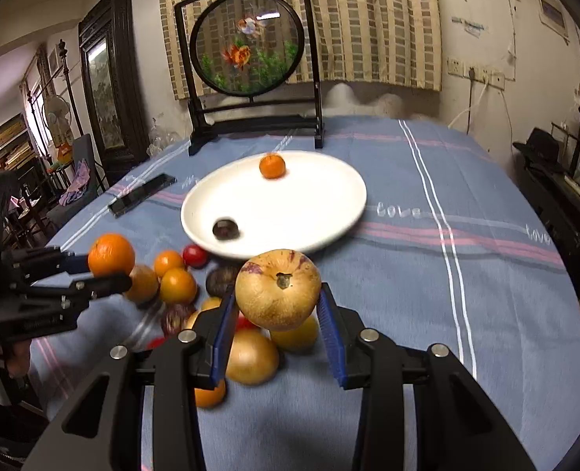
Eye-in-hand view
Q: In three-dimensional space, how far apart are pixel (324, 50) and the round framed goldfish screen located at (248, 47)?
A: 62.5 cm.
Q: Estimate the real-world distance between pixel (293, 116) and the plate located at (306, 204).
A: 33.3 cm.
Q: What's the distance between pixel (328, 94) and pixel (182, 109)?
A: 92.9 cm.
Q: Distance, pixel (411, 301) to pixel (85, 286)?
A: 27.4 cm.
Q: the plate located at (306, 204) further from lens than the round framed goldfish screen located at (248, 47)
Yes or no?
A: No.
